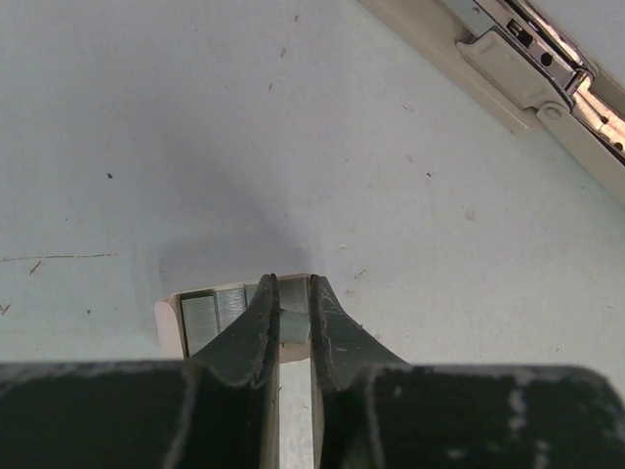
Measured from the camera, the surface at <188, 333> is 0.162m away.
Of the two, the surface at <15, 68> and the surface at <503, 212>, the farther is the surface at <503, 212>.
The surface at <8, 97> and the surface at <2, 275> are 0.068m apart.
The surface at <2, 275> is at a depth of 0.156m.
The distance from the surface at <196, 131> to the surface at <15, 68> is 0.071m.
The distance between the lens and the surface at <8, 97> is 0.155m.
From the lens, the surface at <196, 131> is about 0.166m away.
